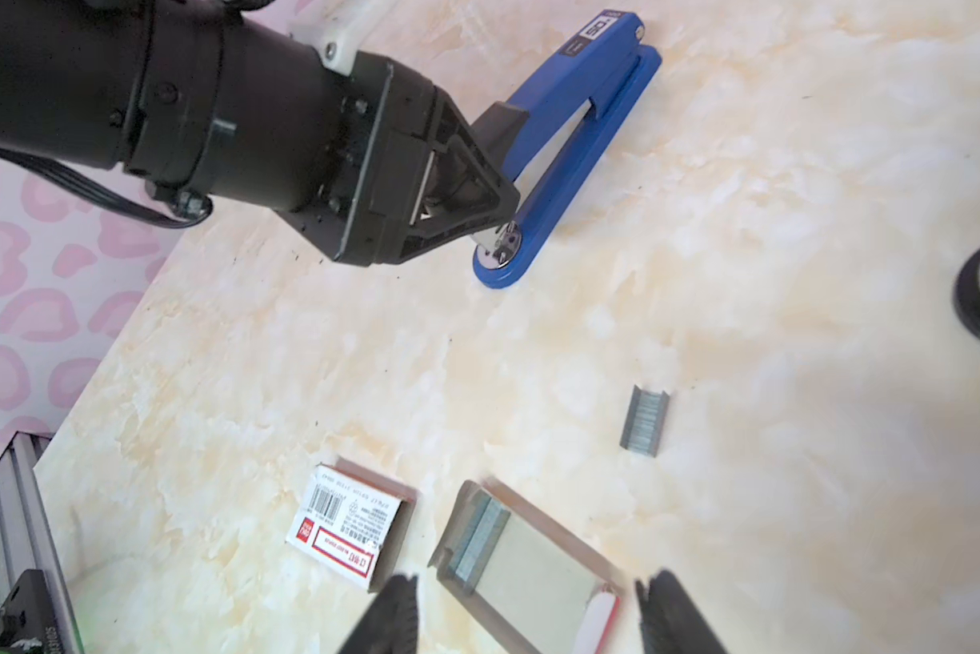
Question: Sliding the staples straight sideways out of the frame, which way is the shorter trip, left or right?
Answer: Right.

Question: In standard image coordinates, where y grows downward, which of the blue stapler or the staples has the smaller y value?
Answer: The blue stapler.

Question: Compared with the staples, does the blue stapler have more room between it and the photo's bottom edge?
Answer: Yes.

Question: To keep the staples in the shot while discarding one half, right or left, which half goes?
Answer: Left.

